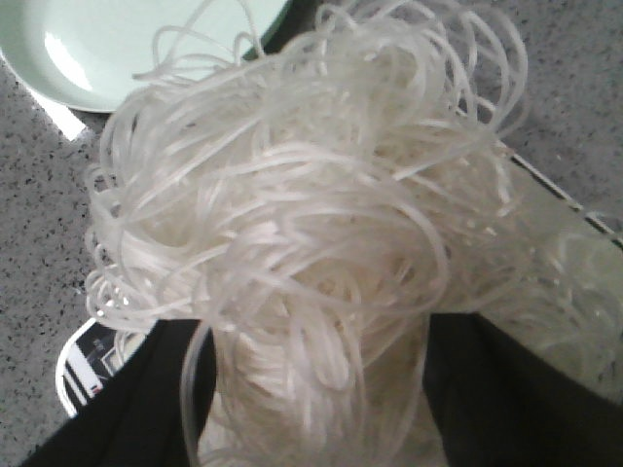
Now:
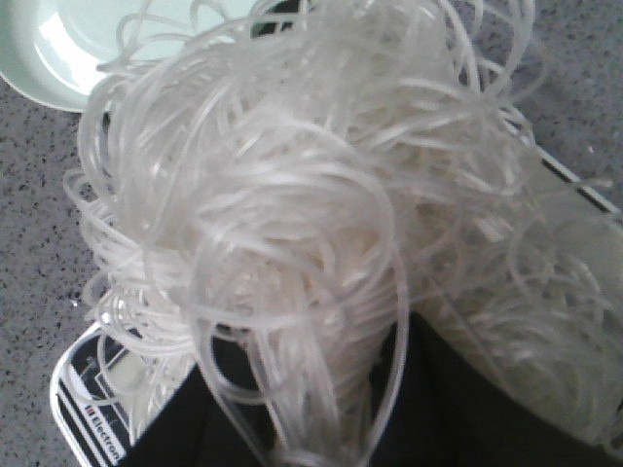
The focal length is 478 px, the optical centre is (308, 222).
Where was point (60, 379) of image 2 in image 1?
[67, 362]
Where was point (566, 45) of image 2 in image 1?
[537, 68]
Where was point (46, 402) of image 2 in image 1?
[47, 386]
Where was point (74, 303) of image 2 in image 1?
[78, 291]
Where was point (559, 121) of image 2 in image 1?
[531, 132]
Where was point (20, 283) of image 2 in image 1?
[24, 272]
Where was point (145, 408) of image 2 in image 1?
hidden
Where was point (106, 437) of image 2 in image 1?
hidden
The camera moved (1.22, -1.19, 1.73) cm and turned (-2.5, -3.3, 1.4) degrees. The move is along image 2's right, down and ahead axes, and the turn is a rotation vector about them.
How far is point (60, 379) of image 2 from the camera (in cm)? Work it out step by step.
Match in image 1: (67, 362)
Lens distortion: small
With the camera's turn undone = (67, 362) rotated by (2.5, 3.3, -1.4) degrees = (106, 342)
Shift in x = 106 − 60 = 46 px
Pixels from centre = 106 − 308 = -202 px
Depth = (focal length × move right − pixels from centre × move ahead) / shift = (478 × 1.22 − (-202) × 1.73) / 46 = (583.16 − (-349.46)) / 46 = 932.62 / 46 = 20.3 cm
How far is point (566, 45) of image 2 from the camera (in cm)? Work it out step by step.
Match in image 1: (537, 68)
Lens distortion: small
With the camera's turn undone = (537, 68) rotated by (2.5, 3.3, -1.4) degrees = (572, 33)
Shift in y = 33 − 45 = -12 px
Pixels from centre = 33 − 222 = -189 px
Depth = (focal length × move down − pixels from centre × move ahead) / shift = (478 × (-1.19) − (-189) × 1.73) / (-12) = (-568.82 − (-326.97)) / (-12) = -241.85 / (-12) = 20.2 cm
